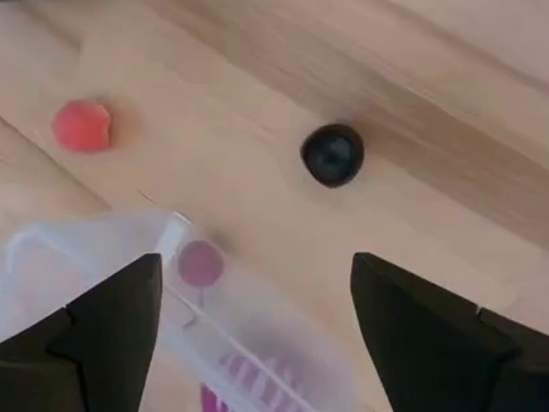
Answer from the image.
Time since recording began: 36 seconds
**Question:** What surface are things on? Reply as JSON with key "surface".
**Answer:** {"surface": "light wood"}

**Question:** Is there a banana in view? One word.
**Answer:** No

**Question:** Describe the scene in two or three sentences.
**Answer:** A small pinkish-red object and a small, round black object lie apart on a light wooden surface. Below them is a clear plastic container with a round purplish-pink spot and a ridged magenta item showing. Two black gripper fingers reach in from the bottom corners.

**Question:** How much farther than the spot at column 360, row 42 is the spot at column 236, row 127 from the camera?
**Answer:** 3.1 centimeters.

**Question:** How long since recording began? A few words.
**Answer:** 36 seconds

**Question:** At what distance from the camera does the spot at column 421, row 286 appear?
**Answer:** 9.0 centimeters.

